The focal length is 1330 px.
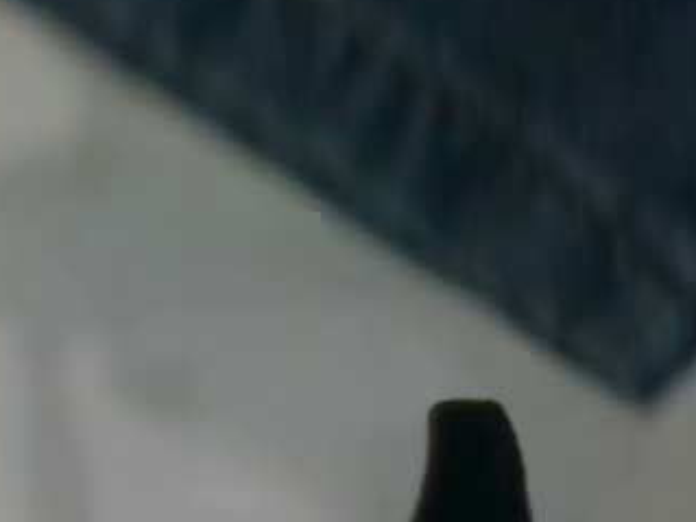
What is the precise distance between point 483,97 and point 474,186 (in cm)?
1.1

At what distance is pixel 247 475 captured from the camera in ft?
0.562

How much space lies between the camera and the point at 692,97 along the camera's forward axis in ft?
0.479

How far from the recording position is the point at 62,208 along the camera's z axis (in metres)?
0.156

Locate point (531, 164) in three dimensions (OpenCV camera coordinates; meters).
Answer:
(0.021, -0.011, 0.150)

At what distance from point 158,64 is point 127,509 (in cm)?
6.0

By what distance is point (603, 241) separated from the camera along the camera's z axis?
154mm

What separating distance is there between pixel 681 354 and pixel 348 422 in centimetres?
4.1

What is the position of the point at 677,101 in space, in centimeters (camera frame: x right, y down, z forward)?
(3.6, -1.7, 14.6)

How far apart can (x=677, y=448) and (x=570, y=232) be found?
1.35 inches

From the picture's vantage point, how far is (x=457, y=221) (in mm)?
153

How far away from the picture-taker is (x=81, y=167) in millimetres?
154

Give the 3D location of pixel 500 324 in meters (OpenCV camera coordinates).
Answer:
(0.018, 0.008, 0.160)

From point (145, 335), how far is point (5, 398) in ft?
0.065

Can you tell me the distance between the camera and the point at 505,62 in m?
0.145

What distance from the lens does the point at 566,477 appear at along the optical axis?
6.73 inches

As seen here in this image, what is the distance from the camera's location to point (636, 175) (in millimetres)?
150
